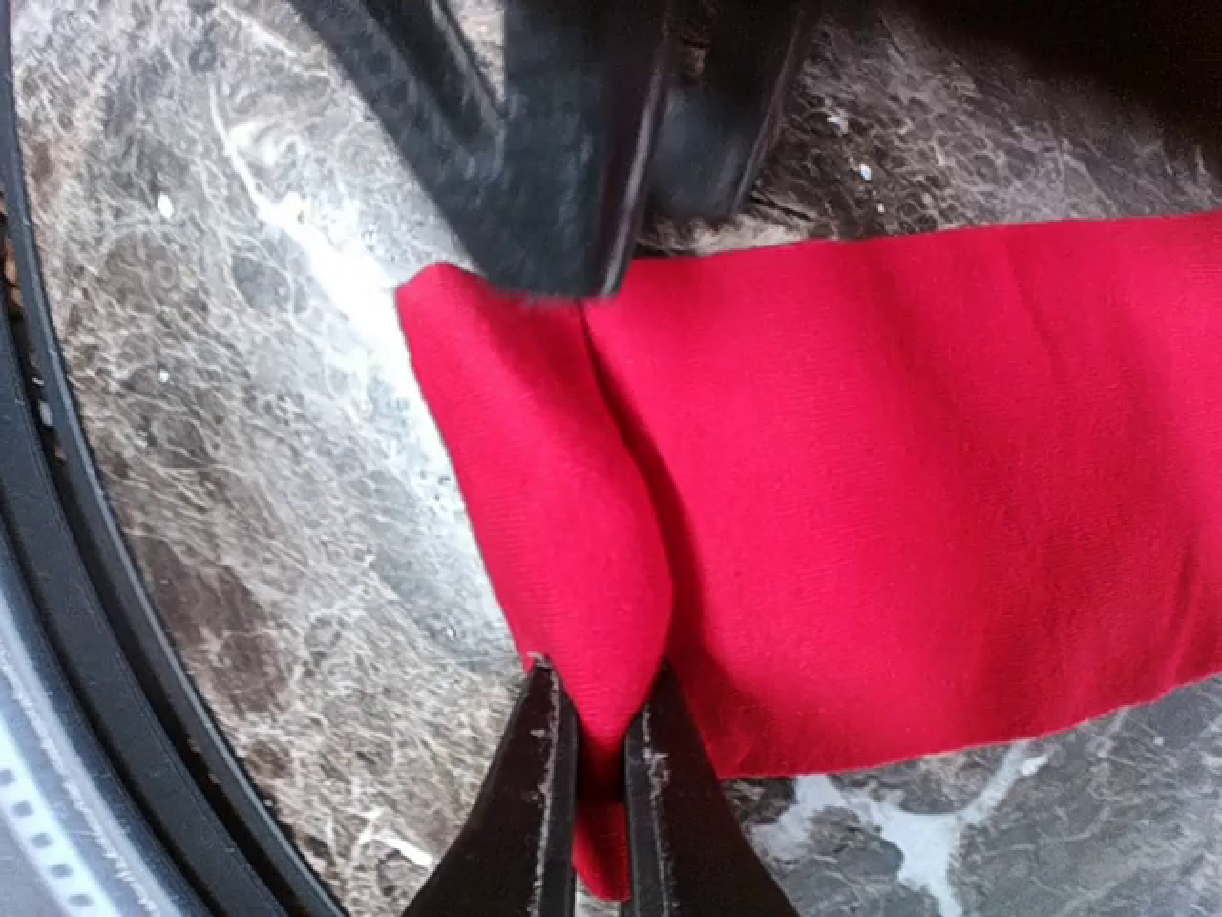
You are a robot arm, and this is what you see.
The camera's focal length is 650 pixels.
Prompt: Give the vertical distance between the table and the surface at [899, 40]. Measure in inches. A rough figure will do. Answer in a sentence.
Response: Measured up from the table, the surface at [899, 40] is at 0 in.

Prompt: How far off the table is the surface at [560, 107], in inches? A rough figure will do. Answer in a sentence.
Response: Measured up from the table, the surface at [560, 107] is at 2 in.

